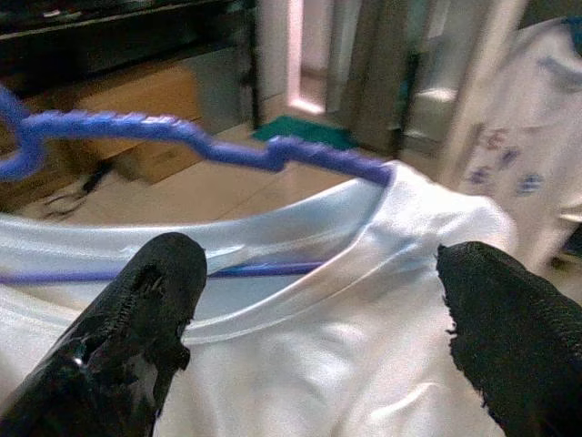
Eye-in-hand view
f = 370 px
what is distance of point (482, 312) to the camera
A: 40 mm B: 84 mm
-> B
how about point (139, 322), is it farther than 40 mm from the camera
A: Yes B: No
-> A
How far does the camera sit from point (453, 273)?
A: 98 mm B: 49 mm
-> A
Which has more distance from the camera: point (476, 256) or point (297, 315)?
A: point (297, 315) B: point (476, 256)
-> A
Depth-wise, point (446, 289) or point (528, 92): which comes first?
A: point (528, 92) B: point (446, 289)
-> B
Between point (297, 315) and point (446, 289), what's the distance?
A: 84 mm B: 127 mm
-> A
